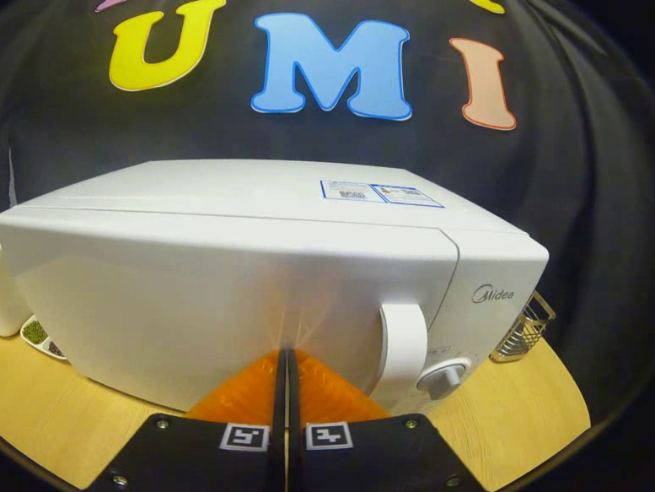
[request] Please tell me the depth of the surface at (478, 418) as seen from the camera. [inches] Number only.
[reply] 9.2
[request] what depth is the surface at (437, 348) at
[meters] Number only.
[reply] 0.146
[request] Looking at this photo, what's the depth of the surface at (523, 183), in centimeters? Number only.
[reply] 55.3
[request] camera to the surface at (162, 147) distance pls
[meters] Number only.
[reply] 0.501
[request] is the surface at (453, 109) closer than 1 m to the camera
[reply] yes
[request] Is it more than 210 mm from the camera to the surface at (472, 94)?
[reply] yes
